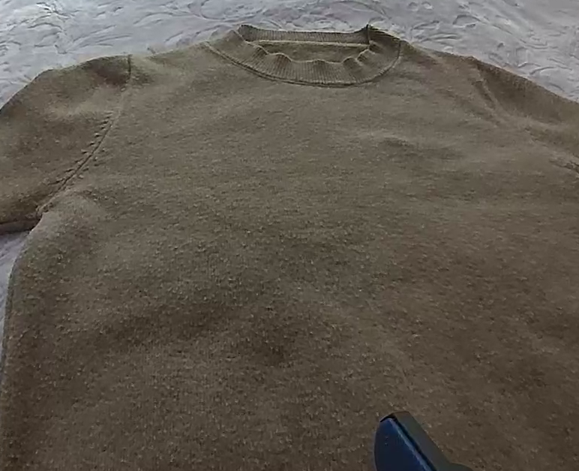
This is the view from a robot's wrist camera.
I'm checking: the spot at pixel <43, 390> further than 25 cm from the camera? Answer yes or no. no
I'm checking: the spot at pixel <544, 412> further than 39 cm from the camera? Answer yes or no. no
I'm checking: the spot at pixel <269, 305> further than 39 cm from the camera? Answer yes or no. no
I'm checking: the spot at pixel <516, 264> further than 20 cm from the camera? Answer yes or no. yes
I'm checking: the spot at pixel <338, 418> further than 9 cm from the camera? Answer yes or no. yes
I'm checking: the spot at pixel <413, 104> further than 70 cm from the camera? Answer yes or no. no
